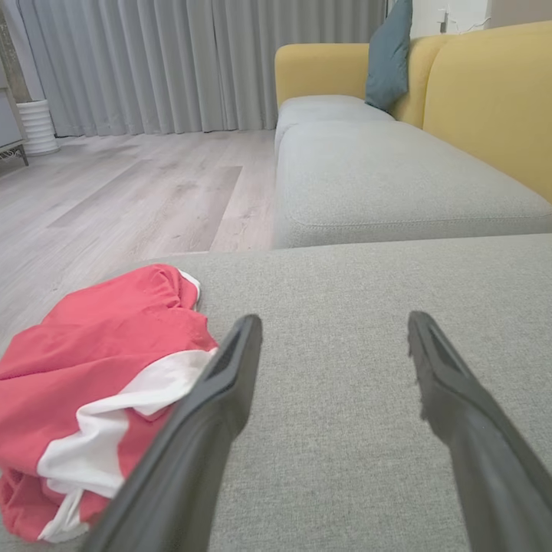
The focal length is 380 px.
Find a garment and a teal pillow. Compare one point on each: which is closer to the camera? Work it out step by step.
Garment: pixel (96, 372), depth ≈ 21.4 cm
Teal pillow: pixel (392, 37), depth ≈ 170.7 cm
Depths: 21.4 < 170.7
Answer: garment
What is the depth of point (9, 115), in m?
2.310
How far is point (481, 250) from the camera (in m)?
0.467
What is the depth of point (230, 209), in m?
1.691
